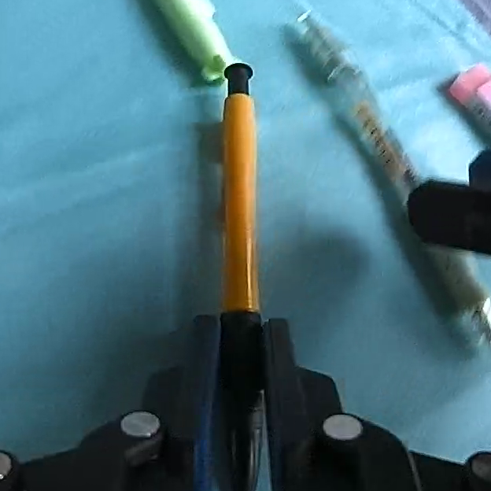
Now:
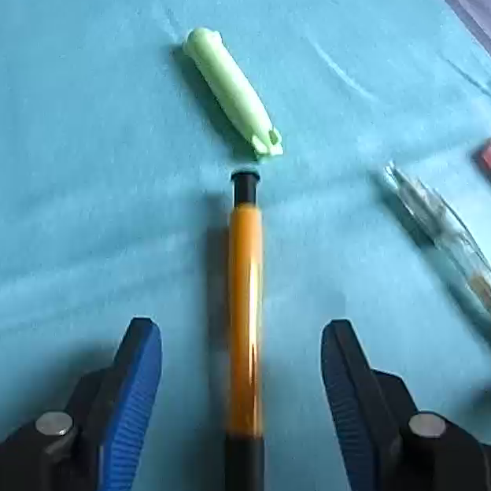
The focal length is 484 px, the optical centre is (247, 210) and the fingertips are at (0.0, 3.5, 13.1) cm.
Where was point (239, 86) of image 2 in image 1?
[198, 18]
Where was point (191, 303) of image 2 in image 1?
[150, 213]
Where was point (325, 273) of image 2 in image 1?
[287, 187]
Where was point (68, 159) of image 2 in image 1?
[31, 87]
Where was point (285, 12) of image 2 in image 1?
out of view
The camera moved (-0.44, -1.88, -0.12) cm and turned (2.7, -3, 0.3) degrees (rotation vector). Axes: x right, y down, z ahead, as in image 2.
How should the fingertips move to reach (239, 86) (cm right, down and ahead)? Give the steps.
In image 1: (198, 18)
Lens distortion: too large to triangulate
Estimated depth ≈ 17.3 cm
Right of the camera ≈ -0.3 cm
Down from the camera ≈ -4.6 cm
From the fingertips = (right, down, depth) − fingertips = (-0.3, -4.6, 17.3) − (0.0, 3.5, 13.1) = (-0.3, -8.1, 4.2) cm
Between the fingers? no
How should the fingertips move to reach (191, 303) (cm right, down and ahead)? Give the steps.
In image 1: (150, 213)
Lens distortion: small
Without the rotation = (150, 213) rotated by (-2.7, 3, -0.3) degrees = (176, 236)
Shift in y = 236 − 303 = -67 px
Pixels from centre = 236 − 210 = 26 px
Depth = (focal length × move down − pixels from centre × move ahead) / shift = (484 × (-1.88) − 26 × (-0.12)) / (-67) = (-909.92 − (-3.12)) / (-67) = -906.8 / (-67) = 13.5 cm
Right of the camera = (x − centre x) × depth / focal length = (191 − 247) × 13.5 / 484 = -1.6 cm
Down from the camera = (y − centre y) × depth / focal length = (303 − 210) × 13.5 / 484 = 2.6 cm
From the fingertips = (right, down, depth) − fingertips = (-1.6, 2.6, 13.5) − (0.0, 3.5, 13.1) = (-1.6, -0.9, 0.4) cm
Between the fingers? maybe
